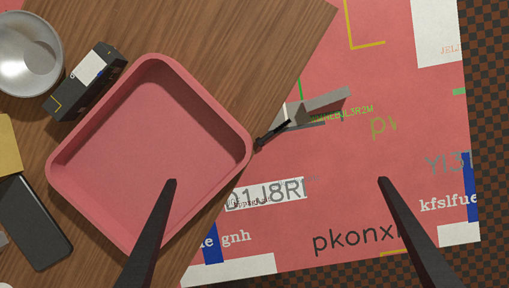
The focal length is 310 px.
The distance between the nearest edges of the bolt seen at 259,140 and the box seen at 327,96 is 0.022 meters.
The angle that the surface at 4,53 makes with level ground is 42°.
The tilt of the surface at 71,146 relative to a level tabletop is 89°.
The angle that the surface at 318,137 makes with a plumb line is 90°.
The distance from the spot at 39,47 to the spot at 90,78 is 0.103 meters.
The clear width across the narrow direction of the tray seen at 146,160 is 0.177 meters.
